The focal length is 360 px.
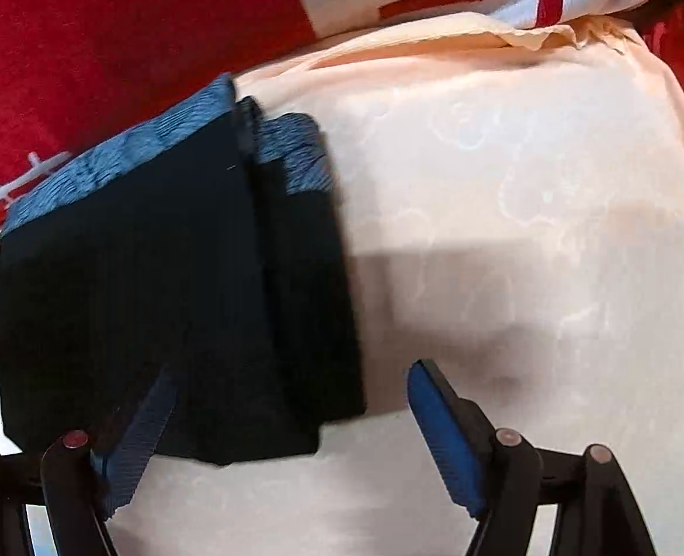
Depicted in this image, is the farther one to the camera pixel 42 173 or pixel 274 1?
pixel 42 173

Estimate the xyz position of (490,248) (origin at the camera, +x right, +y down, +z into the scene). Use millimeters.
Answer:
(75, -14, 168)

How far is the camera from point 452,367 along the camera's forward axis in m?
0.16

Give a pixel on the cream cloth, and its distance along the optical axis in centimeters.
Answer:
(533, 223), 16.3 centimeters

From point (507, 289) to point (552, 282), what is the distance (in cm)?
2.5

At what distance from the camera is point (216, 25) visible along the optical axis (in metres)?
0.16

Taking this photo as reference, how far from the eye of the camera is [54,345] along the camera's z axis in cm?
18.4

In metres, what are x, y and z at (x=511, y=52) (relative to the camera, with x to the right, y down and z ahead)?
(0.112, -0.137, 0.173)

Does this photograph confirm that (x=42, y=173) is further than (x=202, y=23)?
Yes

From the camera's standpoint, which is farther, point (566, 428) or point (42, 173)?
point (42, 173)

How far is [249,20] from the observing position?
16.4 centimetres

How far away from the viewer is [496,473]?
0.224 ft

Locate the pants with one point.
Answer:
[160, 292]

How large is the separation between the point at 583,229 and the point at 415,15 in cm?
15.6

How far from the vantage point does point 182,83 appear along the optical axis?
0.20 metres

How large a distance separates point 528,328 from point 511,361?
0.02 meters

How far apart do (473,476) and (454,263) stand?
0.381 feet

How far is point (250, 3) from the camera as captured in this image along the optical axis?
0.15m

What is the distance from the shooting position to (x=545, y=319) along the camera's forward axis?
6.09 inches
